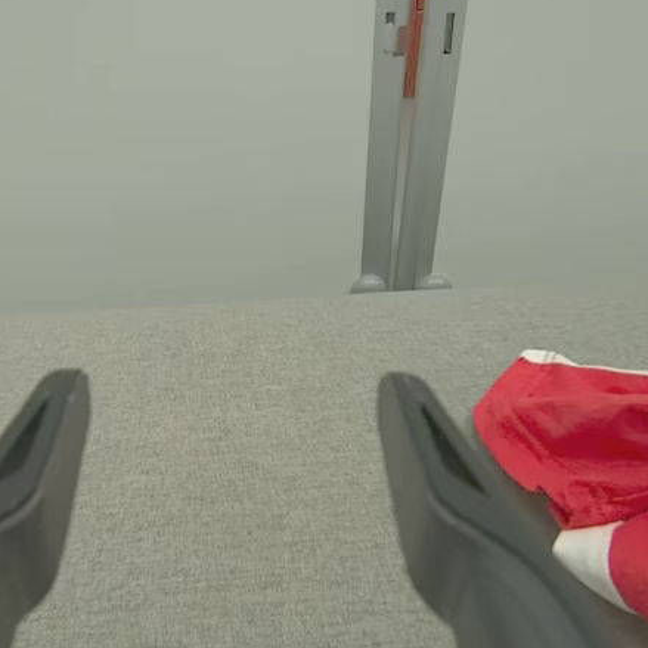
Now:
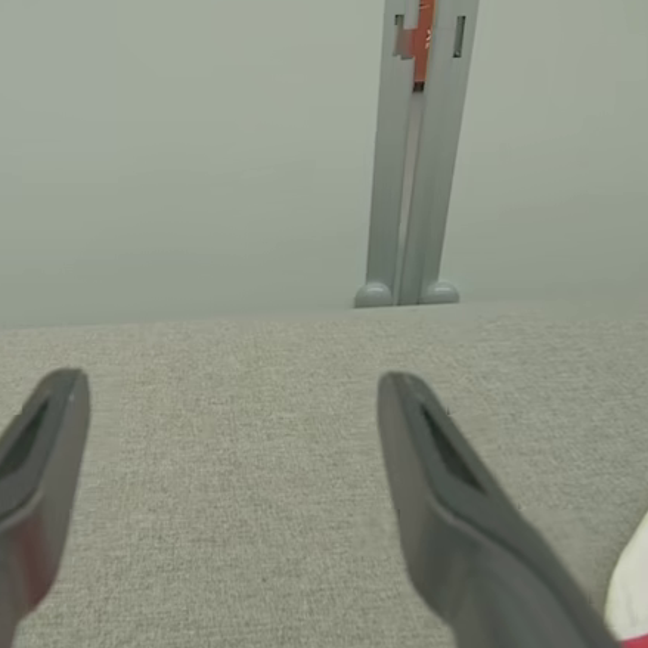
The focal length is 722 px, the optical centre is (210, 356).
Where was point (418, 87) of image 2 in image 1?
[409, 82]
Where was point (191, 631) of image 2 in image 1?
[179, 578]
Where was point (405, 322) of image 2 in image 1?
[393, 304]
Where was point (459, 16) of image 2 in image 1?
[449, 14]
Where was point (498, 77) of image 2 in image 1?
[487, 72]
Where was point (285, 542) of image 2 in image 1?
[270, 500]
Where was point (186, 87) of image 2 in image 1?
[183, 84]
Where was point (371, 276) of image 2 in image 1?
[366, 268]
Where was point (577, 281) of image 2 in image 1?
[569, 273]
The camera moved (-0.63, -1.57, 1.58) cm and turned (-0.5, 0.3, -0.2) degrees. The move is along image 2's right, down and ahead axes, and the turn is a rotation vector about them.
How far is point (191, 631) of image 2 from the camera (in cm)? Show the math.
Same point in image 1: (179, 578)
Lens distortion: small
Corrected for the turn = (179, 578) rotated by (0.5, -0.3, 0.2) degrees = (175, 571)
Shift in y = 571 − 631 = -60 px
Pixels from centre = 571 − 356 = 215 px
Depth = (focal length × move down − pixels from centre × move ahead) ÷ shift = (722 × (-1.57) − 215 × 1.58) ÷ (-60) = (-1133.54 − 339.7) ÷ (-60) = -1473.24 ÷ (-60) = 24.6 cm
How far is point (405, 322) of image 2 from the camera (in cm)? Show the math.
Same point in image 1: (393, 304)
Lens distortion: small
Corrected for the turn = (393, 304) rotated by (0.5, -0.3, 0.2) degrees = (389, 298)
Shift in y = 298 − 322 = -24 px
Pixels from centre = 298 − 356 = -58 px
Depth = (focal length × move down − pixels from centre × move ahead) ÷ shift = (722 × (-1.57) − (-58) × 1.58) ÷ (-24) = (-1133.54 − (-91.64)) ÷ (-24) = -1041.9 ÷ (-24) = 43.4 cm
